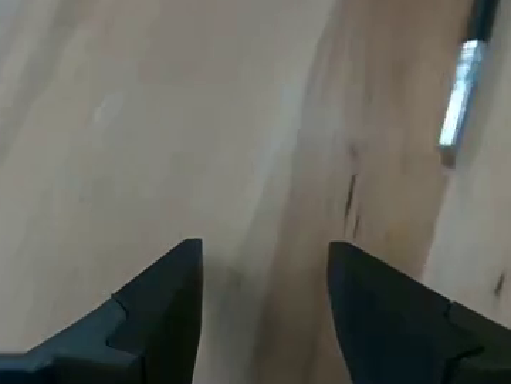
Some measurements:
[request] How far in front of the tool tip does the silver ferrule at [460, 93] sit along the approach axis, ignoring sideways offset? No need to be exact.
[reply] about 3 centimetres
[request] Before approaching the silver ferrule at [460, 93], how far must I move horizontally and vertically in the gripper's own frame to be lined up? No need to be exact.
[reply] 5 centimetres to the right, then 4 centimetres up
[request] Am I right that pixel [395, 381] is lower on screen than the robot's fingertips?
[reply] yes
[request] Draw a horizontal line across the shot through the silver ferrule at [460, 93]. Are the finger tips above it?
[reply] no
